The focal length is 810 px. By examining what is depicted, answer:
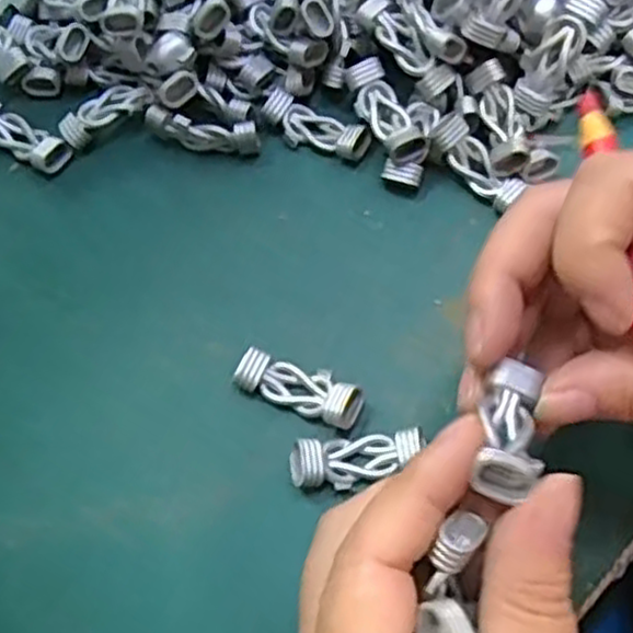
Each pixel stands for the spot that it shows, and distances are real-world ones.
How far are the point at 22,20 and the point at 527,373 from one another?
26.2cm

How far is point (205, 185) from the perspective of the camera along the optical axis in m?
0.32

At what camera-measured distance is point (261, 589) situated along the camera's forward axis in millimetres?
258

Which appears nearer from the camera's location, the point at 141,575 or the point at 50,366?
the point at 141,575

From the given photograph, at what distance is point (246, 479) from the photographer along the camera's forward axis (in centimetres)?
27.4

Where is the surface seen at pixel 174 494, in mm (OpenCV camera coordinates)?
(-48, 60, 272)

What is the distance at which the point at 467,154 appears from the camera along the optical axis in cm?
31.0

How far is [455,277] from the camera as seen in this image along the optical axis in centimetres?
30.0

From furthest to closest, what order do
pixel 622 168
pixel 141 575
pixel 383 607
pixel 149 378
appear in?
pixel 149 378, pixel 141 575, pixel 622 168, pixel 383 607

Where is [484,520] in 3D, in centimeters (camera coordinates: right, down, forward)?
(4.0, 4.9, 19.2)

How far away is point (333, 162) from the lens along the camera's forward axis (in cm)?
32.4

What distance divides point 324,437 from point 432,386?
4.2cm

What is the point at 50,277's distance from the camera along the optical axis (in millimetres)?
306

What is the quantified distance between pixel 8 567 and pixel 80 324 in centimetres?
8.7

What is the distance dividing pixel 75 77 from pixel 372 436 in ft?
0.64

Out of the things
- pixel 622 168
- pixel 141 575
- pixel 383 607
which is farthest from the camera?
pixel 141 575

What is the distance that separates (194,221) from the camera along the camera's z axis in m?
0.31

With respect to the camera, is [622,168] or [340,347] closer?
[622,168]

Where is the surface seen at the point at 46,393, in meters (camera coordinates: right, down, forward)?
(-0.096, 0.028, 0.289)

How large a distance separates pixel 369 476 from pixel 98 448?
0.09m

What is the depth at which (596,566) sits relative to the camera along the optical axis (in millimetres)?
258

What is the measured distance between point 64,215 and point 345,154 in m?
0.11

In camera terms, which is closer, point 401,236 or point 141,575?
point 141,575
